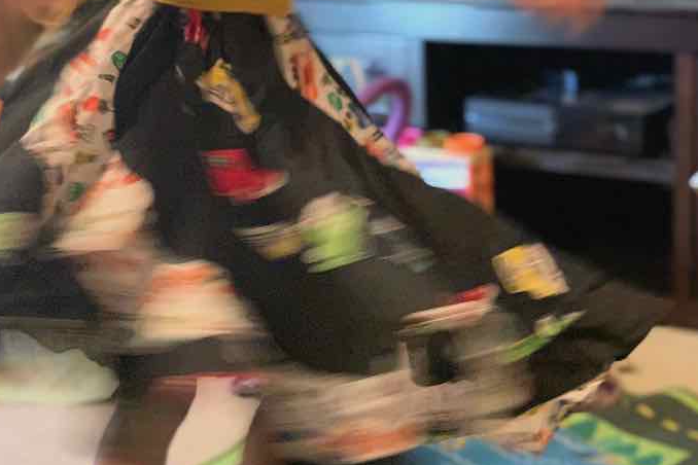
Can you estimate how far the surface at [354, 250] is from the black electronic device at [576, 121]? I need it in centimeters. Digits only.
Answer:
143.9
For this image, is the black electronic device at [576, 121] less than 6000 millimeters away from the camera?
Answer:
yes
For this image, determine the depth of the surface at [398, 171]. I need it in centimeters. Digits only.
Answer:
215.2
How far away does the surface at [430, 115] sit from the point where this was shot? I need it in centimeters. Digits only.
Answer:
351.7
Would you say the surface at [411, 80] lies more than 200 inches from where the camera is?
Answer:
no
